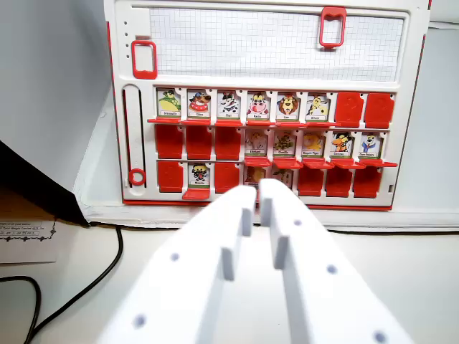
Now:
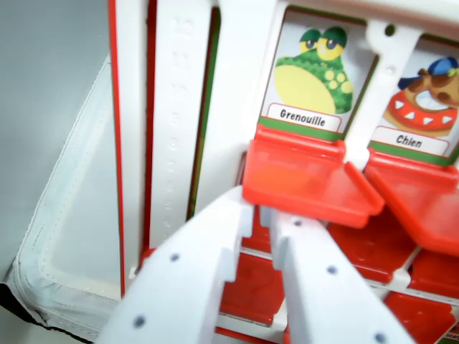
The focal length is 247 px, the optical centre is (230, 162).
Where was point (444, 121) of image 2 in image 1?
[205, 107]
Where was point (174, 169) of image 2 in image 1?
[136, 135]
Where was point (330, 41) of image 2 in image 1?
[170, 93]
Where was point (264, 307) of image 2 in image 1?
[177, 184]
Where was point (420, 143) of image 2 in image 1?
[202, 114]
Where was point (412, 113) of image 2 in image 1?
[196, 107]
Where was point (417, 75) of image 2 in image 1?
[193, 97]
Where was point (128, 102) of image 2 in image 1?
[120, 116]
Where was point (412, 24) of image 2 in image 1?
[183, 87]
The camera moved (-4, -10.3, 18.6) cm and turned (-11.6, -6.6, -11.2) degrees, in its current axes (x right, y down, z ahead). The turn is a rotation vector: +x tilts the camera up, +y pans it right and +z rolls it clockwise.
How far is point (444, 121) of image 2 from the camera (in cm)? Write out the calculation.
In image 1: (205, 107)
Lens distortion: small
Without the rotation = (205, 107) rotated by (11.6, 6.6, 11.2) degrees = (250, 50)
Disparity in x = 250 - 444 = -194 px
Pixels from centre = 250 - 230 = 20 px
Depth = (focal length * move right - pixels from centre * move ahead) / disparity = (247 * (-4) - 20 * 18.6) / (-194) = (-988 - 372) / (-194) = -1360 / (-194) = 7.0 cm
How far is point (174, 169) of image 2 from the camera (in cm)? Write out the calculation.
In image 1: (136, 135)
Lens distortion: small
Without the rotation = (136, 135) rotated by (11.6, 6.6, 11.2) degrees = (175, 69)
Disparity in y = 69 - 169 = -100 px
Pixels from centre = 69 - 162 = -93 px
Depth = (focal length * move down - pixels from centre * move ahead) / disparity = (247 * (-10.3) - (-93) * 18.6) / (-100) = (-2544.1 - (-1729.8)) / (-100) = -814.3 / (-100) = 8.1 cm
